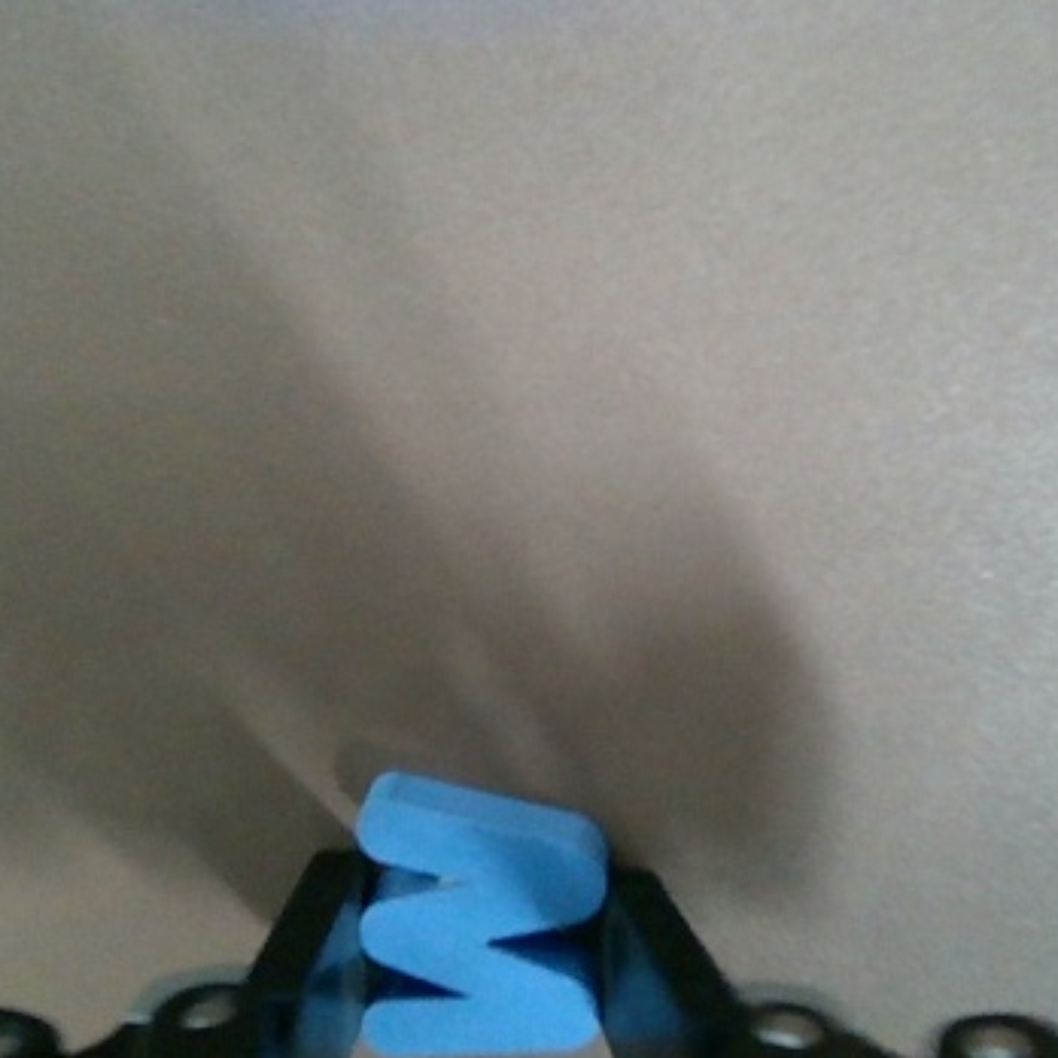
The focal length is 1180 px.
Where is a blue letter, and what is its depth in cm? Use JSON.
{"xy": [472, 928], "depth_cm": 14.9}
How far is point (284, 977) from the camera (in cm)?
12.7
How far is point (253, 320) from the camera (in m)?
0.134
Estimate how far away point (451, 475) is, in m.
0.138
